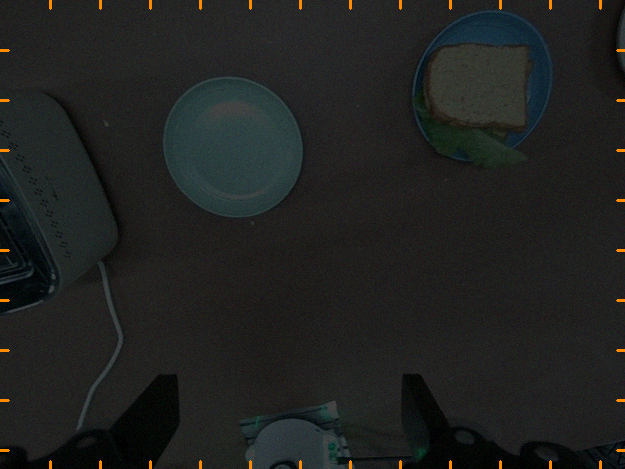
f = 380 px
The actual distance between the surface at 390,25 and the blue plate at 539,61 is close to 21.8cm.
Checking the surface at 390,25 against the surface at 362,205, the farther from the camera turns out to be the surface at 362,205.
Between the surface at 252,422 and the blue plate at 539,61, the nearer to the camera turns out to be the blue plate at 539,61.
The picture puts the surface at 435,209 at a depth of 61.2cm.
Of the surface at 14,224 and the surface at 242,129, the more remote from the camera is the surface at 242,129.
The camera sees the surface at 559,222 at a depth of 62.8cm.
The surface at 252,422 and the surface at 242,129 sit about 56.2cm from each other.
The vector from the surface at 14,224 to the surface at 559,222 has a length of 76.6cm.
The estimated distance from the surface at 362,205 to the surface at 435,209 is 11.9cm.
